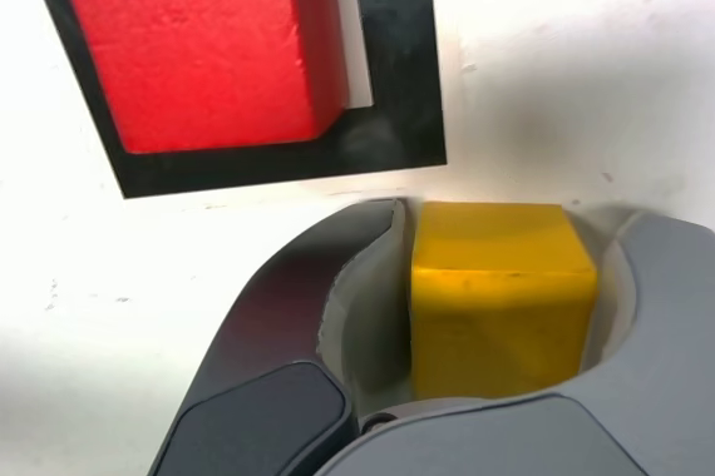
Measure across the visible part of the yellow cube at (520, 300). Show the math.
Physical span ≈ 3.9 cm
Edges: (412, 300), (595, 300)
Span in the image = 595 − 412 = 183 px
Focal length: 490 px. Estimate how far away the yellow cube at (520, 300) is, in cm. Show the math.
Distance = focal length × physical span ÷ span in the image = 490 × 3.9 ÷ 183 = 10.4 cm
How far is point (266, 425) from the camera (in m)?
0.067
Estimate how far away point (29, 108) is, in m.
0.135
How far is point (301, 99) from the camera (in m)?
0.090
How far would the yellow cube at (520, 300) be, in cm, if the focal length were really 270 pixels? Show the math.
Distance = focal length × physical span ÷ span in the image = 270 × 3.9 ÷ 183 = 5.8 cm
